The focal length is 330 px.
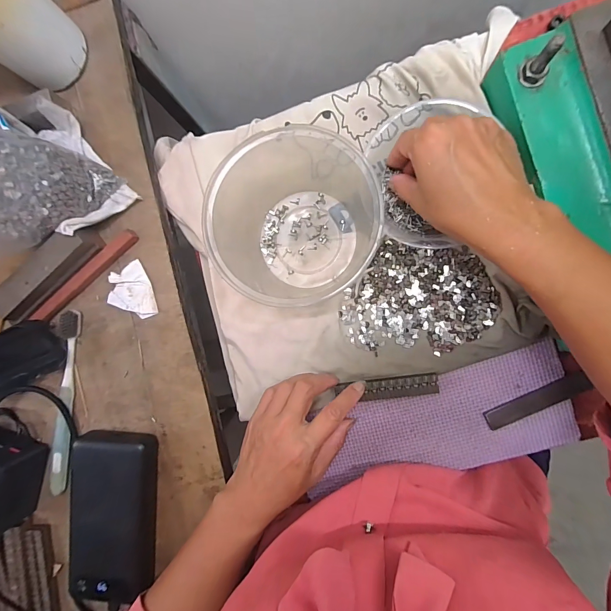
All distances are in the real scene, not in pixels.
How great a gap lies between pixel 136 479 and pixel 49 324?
0.566ft

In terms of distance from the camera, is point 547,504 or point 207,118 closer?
point 547,504

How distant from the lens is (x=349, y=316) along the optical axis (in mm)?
324

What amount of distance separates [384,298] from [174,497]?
11.17 inches

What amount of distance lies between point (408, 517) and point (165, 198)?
0.378 m

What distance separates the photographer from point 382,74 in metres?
0.325

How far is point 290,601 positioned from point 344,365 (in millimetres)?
181

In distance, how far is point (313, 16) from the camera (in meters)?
0.415

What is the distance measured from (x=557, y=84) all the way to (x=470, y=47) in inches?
3.82

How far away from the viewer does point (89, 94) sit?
1.105 ft

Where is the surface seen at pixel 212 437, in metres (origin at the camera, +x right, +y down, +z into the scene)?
(-0.090, 0.129, 0.323)

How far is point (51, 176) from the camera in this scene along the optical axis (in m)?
0.288

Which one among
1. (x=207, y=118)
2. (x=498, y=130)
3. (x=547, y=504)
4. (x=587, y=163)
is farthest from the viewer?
(x=207, y=118)

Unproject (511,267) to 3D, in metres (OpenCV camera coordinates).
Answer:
(0.134, -0.024, 0.208)

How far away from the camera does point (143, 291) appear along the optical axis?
325 millimetres

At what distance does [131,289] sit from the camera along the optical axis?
12.80 inches

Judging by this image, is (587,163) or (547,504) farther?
(547,504)

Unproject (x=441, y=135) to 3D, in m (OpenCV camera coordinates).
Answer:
(0.091, -0.113, 0.217)

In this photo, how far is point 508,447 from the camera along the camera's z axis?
30.5 centimetres

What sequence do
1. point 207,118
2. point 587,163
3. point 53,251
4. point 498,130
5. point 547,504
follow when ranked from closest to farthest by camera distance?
point 498,130
point 587,163
point 53,251
point 547,504
point 207,118

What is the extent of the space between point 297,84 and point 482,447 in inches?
22.41

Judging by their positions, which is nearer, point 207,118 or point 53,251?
point 53,251

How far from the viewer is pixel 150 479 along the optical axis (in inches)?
12.86
